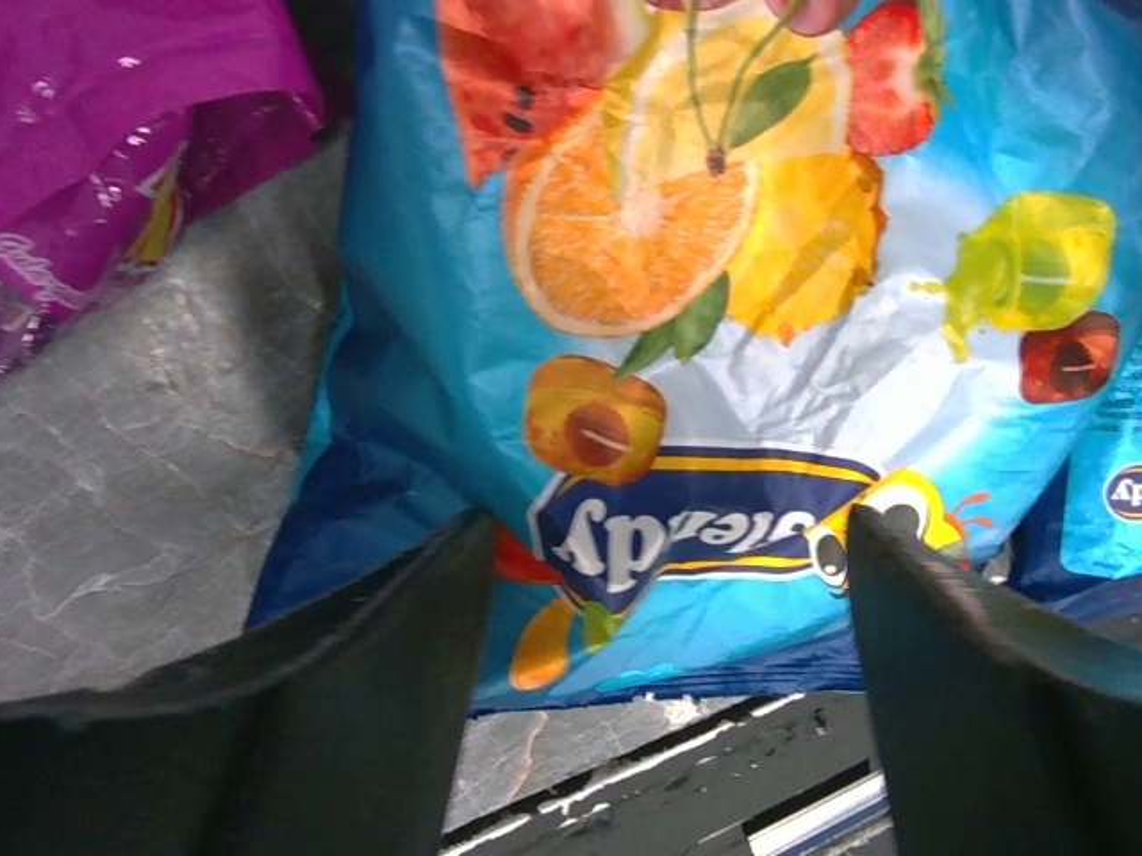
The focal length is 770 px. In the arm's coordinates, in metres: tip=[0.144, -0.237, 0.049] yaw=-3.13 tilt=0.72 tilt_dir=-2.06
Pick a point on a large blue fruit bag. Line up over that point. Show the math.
Large blue fruit bag: at (761, 250)
Where the gripper would land: (665, 526)
Error right in the picture ~ 0.018 m
Error up in the picture ~ 0.052 m
Picture right, in the arm's axes = (cos(yaw), sin(yaw)) = (cos(-3.13), sin(-3.13)) = (-1.000, -0.012)
Picture up, in the arm's axes = (-sin(yaw), cos(yaw)) = (0.012, -1.000)
Move = error right * picture right + error up * picture up = 0.018 * (-1.000, -0.012) + 0.052 * (0.012, -1.000) = (-0.017, -0.052) m
Target = tip + move = (0.144, -0.237) + (-0.017, -0.052) = (0.127, -0.289) m
Distance to move = sqrt((-0.017)**2 + (-0.052)**2) = 0.055 m
Lined up before moving (within 0.02 m)? 0.055 >= 0.02, so no
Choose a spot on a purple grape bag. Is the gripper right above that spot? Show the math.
Purple grape bag: at (109, 111)
Where the gripper would land: (665, 526)
Error right in the picture ~ -0.077 m
Error up in the picture ~ 0.070 m
Picture right, in the arm's axes = (cos(yaw), sin(yaw)) = (cos(-3.13), sin(-3.13)) = (-1.000, -0.012)
Picture up, in the arm's axes = (-sin(yaw), cos(yaw)) = (0.012, -1.000)
Move = error right * picture right + error up * picture up = -0.077 * (-1.000, -0.012) + 0.070 * (0.012, -1.000) = (0.078, -0.069) m
Target = tip + move = (0.144, -0.237) + (0.078, -0.069) = (0.222, -0.306) m
Distance to move = sqrt(0.078**2 + (-0.069)**2) = 0.104 m
Lined up (within 0.02 m)? 0.104 >= 0.02, so no
